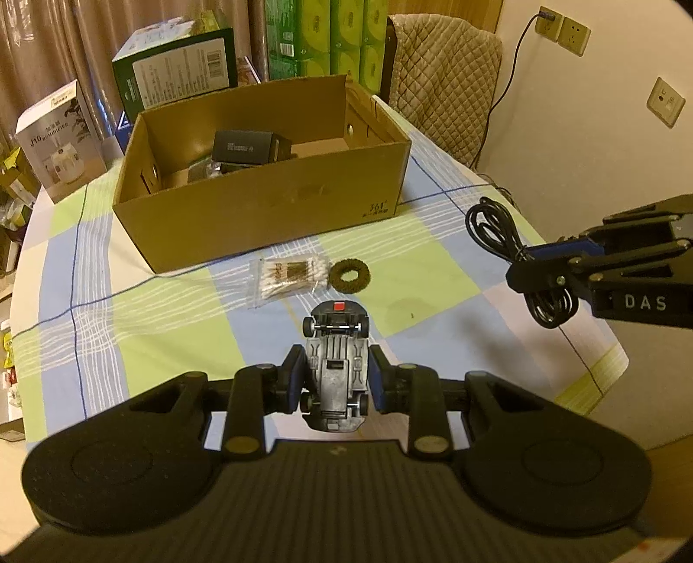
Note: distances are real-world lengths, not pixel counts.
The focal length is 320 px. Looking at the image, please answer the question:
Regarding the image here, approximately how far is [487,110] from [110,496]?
3.695ft

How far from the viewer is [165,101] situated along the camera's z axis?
16.62 inches

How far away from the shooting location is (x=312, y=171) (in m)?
0.326

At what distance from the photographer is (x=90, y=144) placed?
42.1cm

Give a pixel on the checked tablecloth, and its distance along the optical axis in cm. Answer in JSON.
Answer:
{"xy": [433, 277], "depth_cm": 39.4}

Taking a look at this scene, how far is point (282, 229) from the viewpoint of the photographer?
0.386 metres

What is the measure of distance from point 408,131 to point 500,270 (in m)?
0.334

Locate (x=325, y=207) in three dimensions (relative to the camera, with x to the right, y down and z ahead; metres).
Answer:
(-0.015, -0.079, 0.379)

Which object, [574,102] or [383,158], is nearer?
[383,158]

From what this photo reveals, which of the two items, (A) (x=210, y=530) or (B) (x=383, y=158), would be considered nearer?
(A) (x=210, y=530)

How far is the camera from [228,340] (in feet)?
1.095

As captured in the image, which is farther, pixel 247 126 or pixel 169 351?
pixel 247 126

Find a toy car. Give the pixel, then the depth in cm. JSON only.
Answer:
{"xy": [337, 368], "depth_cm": 14.8}

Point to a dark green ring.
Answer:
[348, 276]

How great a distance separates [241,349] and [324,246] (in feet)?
0.548

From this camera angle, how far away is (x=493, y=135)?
0.910 meters

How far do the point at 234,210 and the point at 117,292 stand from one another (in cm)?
20.1

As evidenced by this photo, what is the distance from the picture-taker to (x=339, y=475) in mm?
50

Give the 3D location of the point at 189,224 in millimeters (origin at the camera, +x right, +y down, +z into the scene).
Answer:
(-162, -54, 326)

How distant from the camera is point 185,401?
0.073 meters

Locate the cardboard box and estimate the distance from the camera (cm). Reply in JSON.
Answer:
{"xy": [259, 225], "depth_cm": 36.8}
